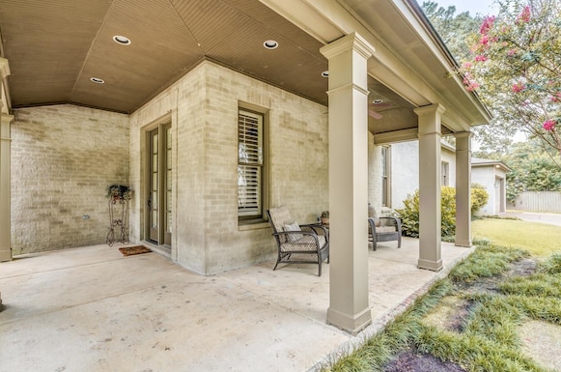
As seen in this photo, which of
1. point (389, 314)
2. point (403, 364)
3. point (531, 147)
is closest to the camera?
point (403, 364)

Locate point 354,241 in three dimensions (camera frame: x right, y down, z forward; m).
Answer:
(0.67, 0.49, 2.35)

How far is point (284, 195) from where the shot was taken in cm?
506

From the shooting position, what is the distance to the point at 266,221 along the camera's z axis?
482 centimetres

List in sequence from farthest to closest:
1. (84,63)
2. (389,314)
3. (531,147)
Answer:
(531,147) → (84,63) → (389,314)

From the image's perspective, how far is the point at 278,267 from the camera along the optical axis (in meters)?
4.38

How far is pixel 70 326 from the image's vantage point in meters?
2.49

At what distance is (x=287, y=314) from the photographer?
267 cm

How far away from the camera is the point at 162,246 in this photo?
5.35 m

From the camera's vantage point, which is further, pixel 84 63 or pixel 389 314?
pixel 84 63

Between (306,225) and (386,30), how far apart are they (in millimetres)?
3321

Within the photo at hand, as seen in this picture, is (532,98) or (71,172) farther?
(71,172)

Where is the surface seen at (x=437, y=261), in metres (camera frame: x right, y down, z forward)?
(2.49, 1.19, 4.13)

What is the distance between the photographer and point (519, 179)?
17054mm

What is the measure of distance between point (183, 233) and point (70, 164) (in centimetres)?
347

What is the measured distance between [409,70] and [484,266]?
11.4ft

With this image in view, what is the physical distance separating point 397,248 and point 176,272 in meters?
4.40

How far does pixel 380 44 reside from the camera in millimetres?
2817

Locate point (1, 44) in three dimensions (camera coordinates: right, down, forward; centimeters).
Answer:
(-326, -165, 316)

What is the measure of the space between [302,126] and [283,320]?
12.7 feet

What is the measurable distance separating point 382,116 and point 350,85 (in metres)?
4.67

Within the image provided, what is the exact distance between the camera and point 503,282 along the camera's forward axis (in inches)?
146

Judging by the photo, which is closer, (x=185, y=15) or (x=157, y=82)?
(x=185, y=15)
